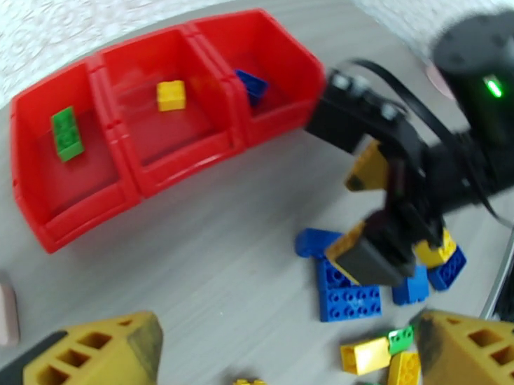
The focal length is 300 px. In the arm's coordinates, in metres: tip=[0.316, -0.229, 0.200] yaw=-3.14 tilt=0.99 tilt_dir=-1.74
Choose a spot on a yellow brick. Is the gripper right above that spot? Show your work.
Yellow brick: pixel (370, 355)
Spot straight below the gripper: (231, 335)
Error right in the image ≈ 0.130 m
Error up in the image ≈ -0.024 m
Image right, in the arm's axes = (cos(yaw), sin(yaw)) = (cos(-3.14), sin(-3.14)) = (-1.000, -0.002)
Image up, in the arm's axes = (-sin(yaw), cos(yaw)) = (0.002, -1.000)
Move = error right · image right + error up · image up = 0.130 · (-1.000, -0.002) + (-0.024) · (0.002, -1.000) = (-0.130, 0.024) m
Goal = tip + move = (0.316, -0.229) + (-0.130, 0.024) = (0.186, -0.205) m
Length of the move = √((-0.130)² + 0.024²) = 0.132 m
Lined up (within 0.02 m)? 0.132 ≥ 0.02, so no
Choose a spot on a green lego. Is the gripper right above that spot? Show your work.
Green lego: pixel (64, 125)
Spot straight below the gripper: (231, 335)
Error right in the image ≈ -0.226 m
Error up in the image ≈ 0.193 m
Image right, in the arm's axes = (cos(yaw), sin(yaw)) = (cos(-3.14), sin(-3.14)) = (-1.000, -0.002)
Image up, in the arm's axes = (-sin(yaw), cos(yaw)) = (0.002, -1.000)
Move = error right · image right + error up · image up = -0.226 · (-1.000, -0.002) + 0.193 · (0.002, -1.000) = (0.226, -0.193) m
Goal = tip + move = (0.316, -0.229) + (0.226, -0.193) = (0.542, -0.422) m
Length of the move = √(0.226² + (-0.193)²) = 0.297 m
Lined up (within 0.02 m)? 0.297 ≥ 0.02, so no
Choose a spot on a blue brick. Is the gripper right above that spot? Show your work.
Blue brick: pixel (412, 290)
Spot straight below the gripper: (231, 335)
Error right in the image ≈ 0.189 m
Error up in the image ≈ 0.041 m
Image right, in the arm's axes = (cos(yaw), sin(yaw)) = (cos(-3.14), sin(-3.14)) = (-1.000, -0.002)
Image up, in the arm's axes = (-sin(yaw), cos(yaw)) = (0.002, -1.000)
Move = error right · image right + error up · image up = 0.189 · (-1.000, -0.002) + 0.041 · (0.002, -1.000) = (-0.189, -0.041) m
Goal = tip + move = (0.316, -0.229) + (-0.189, -0.041) = (0.127, -0.270) m
Length of the move = √((-0.189)² + (-0.041)²) = 0.193 m
Lined up (within 0.02 m)? 0.193 ≥ 0.02, so no
